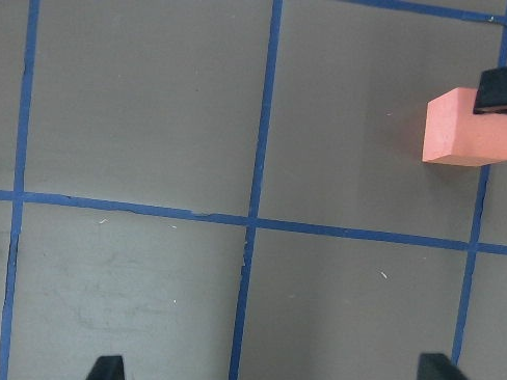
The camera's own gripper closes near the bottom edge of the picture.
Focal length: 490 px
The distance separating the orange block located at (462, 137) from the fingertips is 37.8 centimeters.
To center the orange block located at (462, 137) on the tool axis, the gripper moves 19.2 centimeters right and 7.8 centimeters up.
